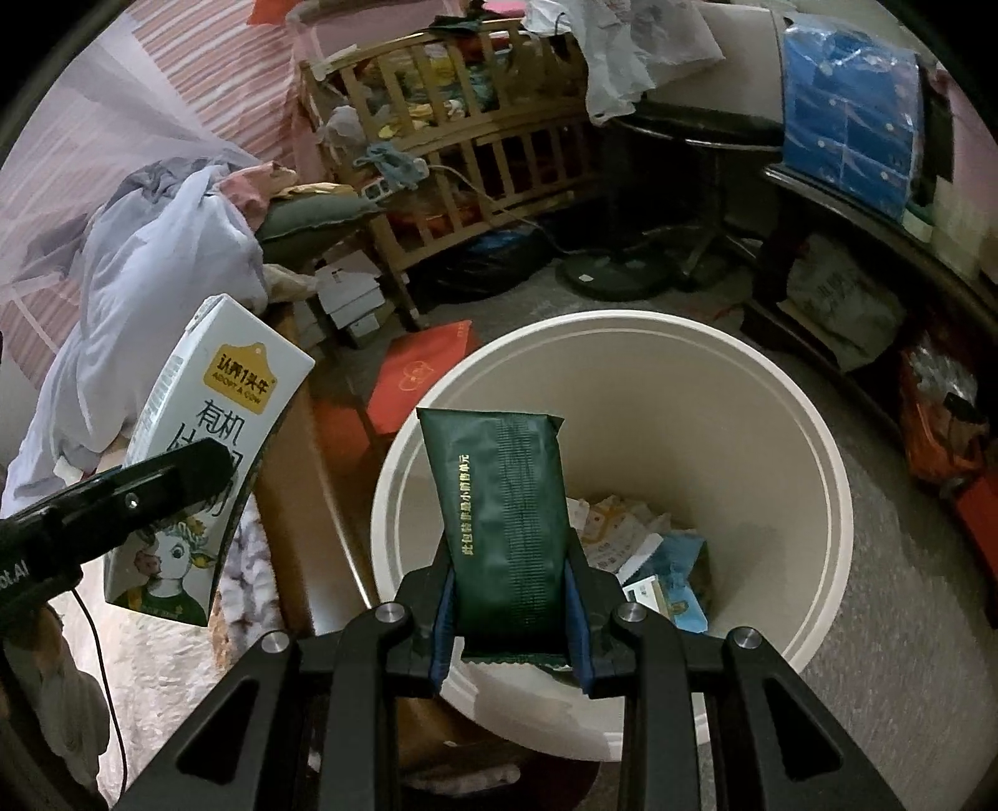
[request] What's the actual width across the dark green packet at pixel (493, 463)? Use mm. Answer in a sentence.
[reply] The width across the dark green packet at pixel (493, 463) works out to 33 millimeters.
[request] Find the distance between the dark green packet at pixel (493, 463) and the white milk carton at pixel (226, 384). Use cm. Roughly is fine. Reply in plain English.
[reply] Straight-line distance, the dark green packet at pixel (493, 463) to the white milk carton at pixel (226, 384): 9 centimeters.
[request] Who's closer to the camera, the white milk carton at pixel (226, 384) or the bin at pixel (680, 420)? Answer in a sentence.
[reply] Measured from the camera, the closer of the white milk carton at pixel (226, 384) and the bin at pixel (680, 420) is the white milk carton.
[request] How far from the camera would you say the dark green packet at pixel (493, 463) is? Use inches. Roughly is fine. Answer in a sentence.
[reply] The dark green packet at pixel (493, 463) has a depth from the camera of 4 inches.
